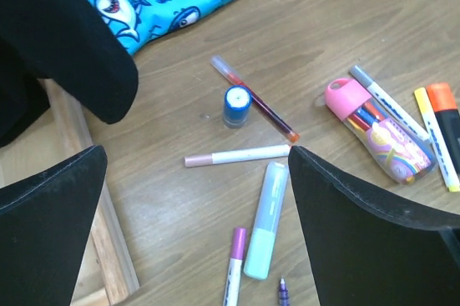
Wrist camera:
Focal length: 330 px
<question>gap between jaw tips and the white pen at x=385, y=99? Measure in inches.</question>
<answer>12.7</answer>
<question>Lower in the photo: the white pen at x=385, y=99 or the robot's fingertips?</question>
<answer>the robot's fingertips</answer>
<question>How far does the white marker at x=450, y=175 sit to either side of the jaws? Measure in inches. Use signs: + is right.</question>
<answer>+10.7</answer>
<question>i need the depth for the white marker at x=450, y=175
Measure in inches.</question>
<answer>14.0</answer>
